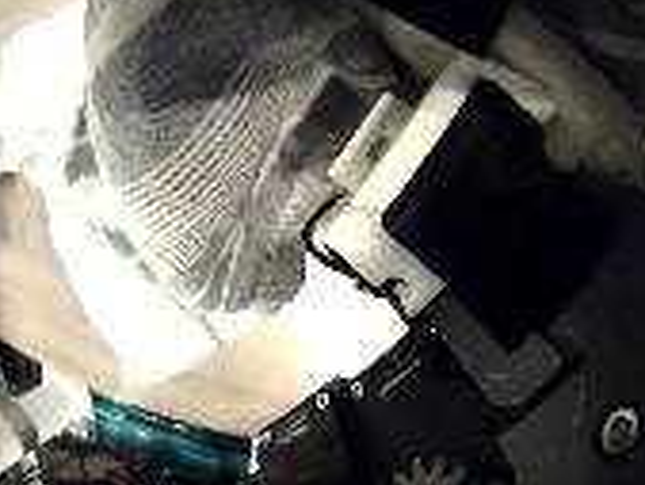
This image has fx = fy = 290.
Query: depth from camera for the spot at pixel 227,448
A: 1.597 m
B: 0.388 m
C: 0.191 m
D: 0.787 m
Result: B
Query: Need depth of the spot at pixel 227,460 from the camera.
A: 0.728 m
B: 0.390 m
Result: B
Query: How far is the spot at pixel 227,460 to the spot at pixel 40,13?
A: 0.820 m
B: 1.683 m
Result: A
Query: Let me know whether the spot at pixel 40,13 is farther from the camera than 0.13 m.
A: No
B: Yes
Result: B
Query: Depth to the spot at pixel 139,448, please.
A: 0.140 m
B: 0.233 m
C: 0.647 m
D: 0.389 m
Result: D
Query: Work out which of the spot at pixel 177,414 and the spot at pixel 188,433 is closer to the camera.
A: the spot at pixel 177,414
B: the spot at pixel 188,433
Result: A
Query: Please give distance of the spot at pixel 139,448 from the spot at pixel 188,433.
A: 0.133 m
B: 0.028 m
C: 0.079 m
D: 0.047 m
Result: A
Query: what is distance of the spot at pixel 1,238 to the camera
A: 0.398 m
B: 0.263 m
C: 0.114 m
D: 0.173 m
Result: B
